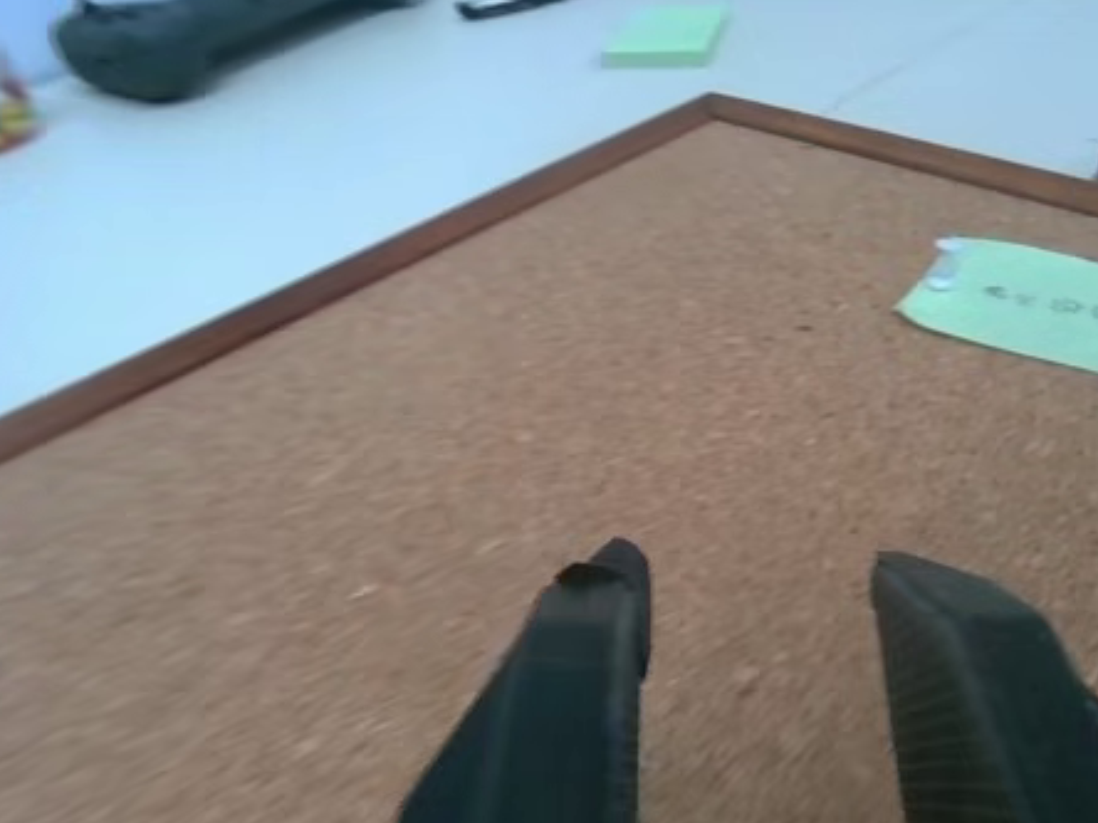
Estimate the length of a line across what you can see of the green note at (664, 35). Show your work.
Real span ≈ 5.3 cm
Endpoints: (617, 35), (720, 35)
Span in the image = 720 − 617 = 103 px
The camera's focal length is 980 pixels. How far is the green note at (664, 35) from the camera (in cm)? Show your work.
Distance = focal length × real span / span in the image = 980 × 5.3 / 103 = 50.4 cm
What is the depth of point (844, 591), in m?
0.182
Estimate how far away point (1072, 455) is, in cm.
20.7
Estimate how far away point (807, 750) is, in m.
0.156
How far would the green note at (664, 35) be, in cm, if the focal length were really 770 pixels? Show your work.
Distance = focal length × real span / span in the image = 770 × 5.3 / 103 = 39.6 cm
